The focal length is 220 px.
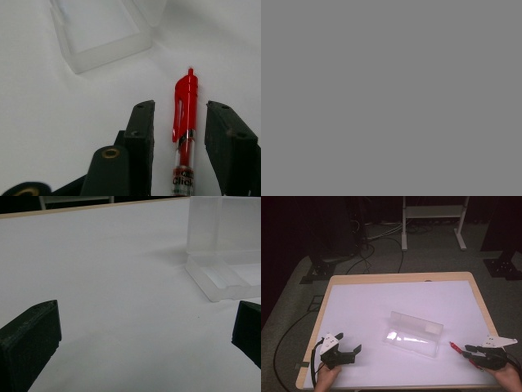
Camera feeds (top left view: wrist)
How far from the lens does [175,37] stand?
19.2 cm

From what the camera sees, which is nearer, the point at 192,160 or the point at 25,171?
the point at 192,160

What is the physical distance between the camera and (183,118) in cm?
12.9

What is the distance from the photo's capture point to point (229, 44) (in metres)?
0.18

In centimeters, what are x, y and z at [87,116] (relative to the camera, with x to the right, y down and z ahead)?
(-3.0, 1.3, 16.1)

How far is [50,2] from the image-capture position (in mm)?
257

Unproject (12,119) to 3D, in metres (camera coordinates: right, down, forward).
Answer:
(-0.085, 0.016, 0.171)

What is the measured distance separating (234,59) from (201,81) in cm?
3.6

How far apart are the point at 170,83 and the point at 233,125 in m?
0.10

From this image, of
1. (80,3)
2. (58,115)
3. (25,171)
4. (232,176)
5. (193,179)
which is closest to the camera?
(232,176)

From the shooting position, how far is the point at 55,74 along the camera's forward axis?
0.19 meters

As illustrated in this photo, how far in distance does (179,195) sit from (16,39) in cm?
21.1

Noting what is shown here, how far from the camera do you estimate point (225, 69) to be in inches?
6.41

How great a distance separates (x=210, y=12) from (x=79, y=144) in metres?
0.17

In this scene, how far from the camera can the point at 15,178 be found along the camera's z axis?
14.4 cm

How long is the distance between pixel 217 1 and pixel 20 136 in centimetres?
21.3

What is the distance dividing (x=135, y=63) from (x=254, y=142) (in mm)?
131

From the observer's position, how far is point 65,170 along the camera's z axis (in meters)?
0.14

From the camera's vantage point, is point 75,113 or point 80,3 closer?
point 75,113

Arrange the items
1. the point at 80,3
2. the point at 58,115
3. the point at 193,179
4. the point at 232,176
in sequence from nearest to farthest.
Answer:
the point at 232,176 < the point at 193,179 < the point at 58,115 < the point at 80,3

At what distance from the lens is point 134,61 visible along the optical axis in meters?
0.18

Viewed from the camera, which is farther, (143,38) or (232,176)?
(143,38)

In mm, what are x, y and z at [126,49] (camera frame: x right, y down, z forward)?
(-3, -40, 183)
